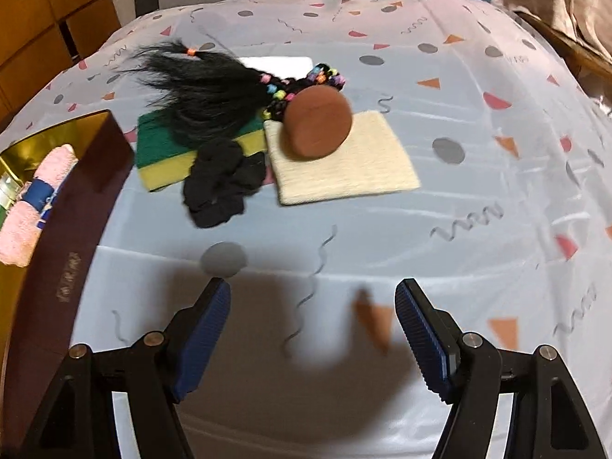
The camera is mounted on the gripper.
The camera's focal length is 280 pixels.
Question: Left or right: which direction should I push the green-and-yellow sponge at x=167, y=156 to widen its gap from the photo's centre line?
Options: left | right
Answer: left

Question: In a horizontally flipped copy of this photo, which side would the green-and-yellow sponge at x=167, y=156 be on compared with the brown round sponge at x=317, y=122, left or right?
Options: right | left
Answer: right

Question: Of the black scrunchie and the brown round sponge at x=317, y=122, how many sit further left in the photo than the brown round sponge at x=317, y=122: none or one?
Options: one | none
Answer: one

